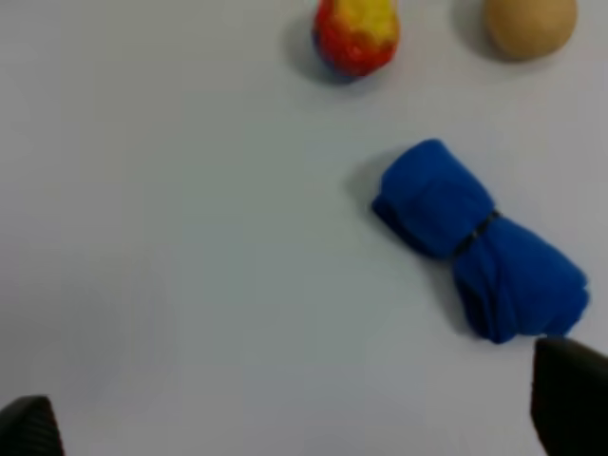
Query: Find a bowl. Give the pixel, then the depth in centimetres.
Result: I can't find the bowl in this picture.
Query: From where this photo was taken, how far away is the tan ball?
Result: 42.5 cm
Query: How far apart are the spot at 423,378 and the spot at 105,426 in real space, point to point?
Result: 24.8 cm
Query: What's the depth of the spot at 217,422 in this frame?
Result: 44.3 cm
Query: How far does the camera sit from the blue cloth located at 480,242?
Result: 39.7 cm
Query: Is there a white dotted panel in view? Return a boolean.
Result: False
